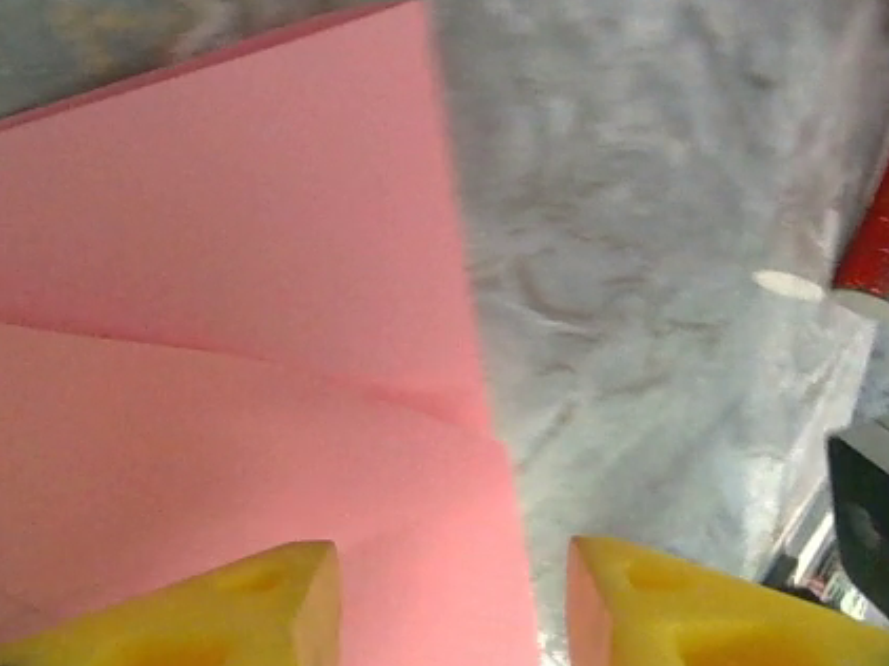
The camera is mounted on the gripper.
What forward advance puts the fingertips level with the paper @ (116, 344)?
0.006 meters.
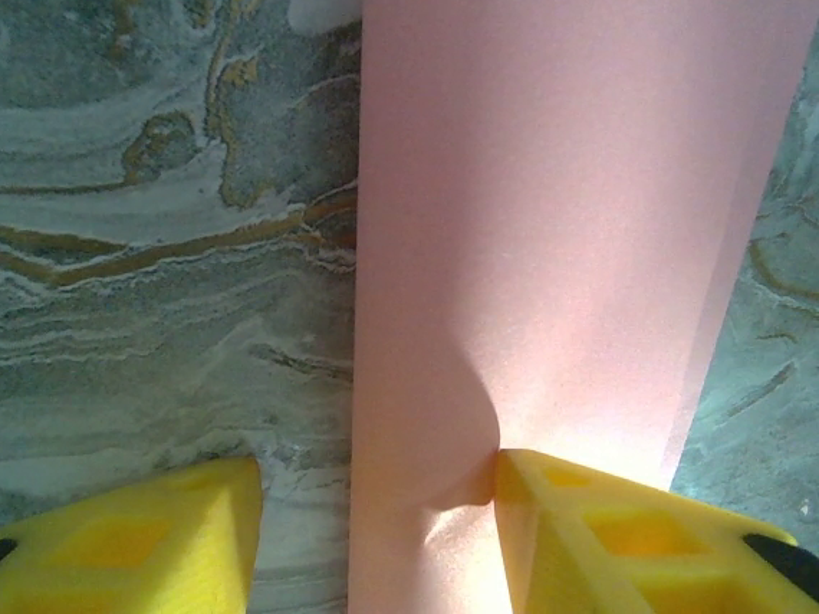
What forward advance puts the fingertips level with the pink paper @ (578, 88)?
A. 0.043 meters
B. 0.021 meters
B
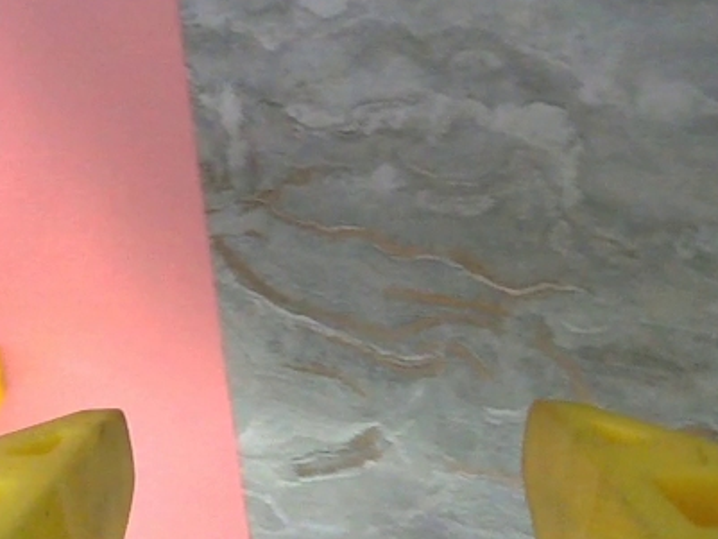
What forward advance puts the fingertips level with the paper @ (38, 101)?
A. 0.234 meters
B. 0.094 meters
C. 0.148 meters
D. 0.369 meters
B
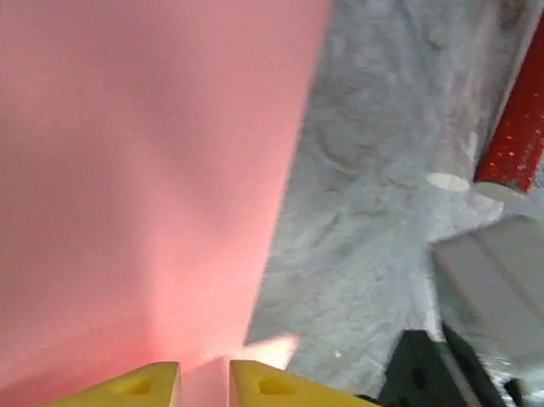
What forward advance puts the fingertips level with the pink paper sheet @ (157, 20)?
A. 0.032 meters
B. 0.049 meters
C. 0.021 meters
B
